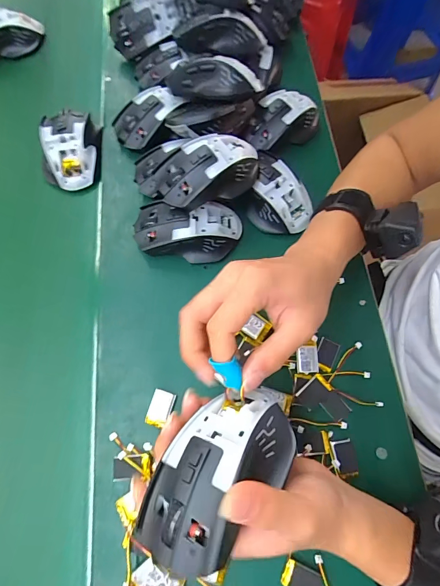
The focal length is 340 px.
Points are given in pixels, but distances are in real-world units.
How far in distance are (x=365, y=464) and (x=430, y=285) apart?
0.203 metres

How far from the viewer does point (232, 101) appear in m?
0.396

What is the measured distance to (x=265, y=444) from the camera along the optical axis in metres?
0.211

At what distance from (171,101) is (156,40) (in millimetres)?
117

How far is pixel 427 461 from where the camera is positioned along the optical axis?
44.7 centimetres

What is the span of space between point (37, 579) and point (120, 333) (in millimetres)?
253

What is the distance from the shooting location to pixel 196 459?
19.9 cm

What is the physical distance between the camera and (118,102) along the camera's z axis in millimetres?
474

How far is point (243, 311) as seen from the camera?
0.747 ft

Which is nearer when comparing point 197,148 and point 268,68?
point 197,148

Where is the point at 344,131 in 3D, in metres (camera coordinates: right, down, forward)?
(0.366, -0.475, 1.011)

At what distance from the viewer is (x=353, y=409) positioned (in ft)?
1.088

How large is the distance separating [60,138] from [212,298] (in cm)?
31.4

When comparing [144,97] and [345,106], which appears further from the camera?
[345,106]

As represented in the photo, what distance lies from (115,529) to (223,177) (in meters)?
0.340

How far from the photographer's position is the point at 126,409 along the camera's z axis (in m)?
0.330

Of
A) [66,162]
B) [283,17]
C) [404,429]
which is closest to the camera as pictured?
[404,429]

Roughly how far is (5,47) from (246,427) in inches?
24.40

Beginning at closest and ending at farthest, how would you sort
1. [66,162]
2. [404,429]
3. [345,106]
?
[404,429], [66,162], [345,106]

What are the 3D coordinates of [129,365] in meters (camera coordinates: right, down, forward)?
(-0.092, 0.074, 0.347)

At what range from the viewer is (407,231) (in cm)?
28.6

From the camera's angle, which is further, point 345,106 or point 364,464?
point 345,106

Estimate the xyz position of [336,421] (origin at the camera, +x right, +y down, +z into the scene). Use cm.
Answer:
(11.2, 12.3, 32.8)
